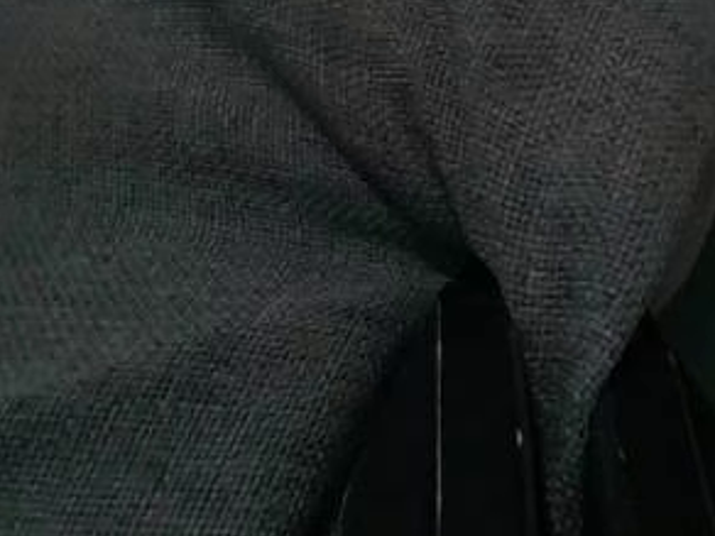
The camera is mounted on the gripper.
Which has more distance from the camera: the point at x=94, y=201 or the point at x=143, y=510?
Answer: The point at x=94, y=201.
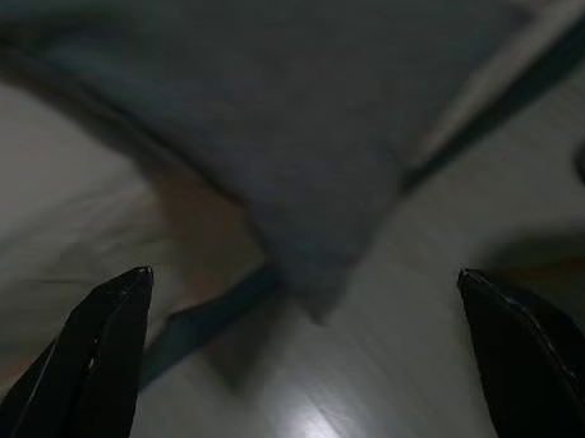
Which has more distance from the camera: the point at x=391, y=309 or the point at x=492, y=52?
Answer: The point at x=391, y=309.
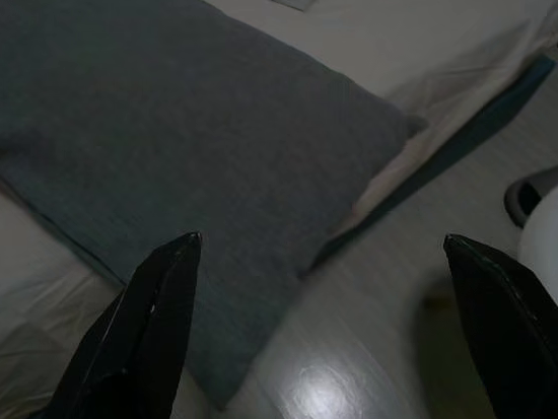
Which has more distance from the camera: the point at x=305, y=379 or the point at x=124, y=180?
Answer: The point at x=305, y=379.
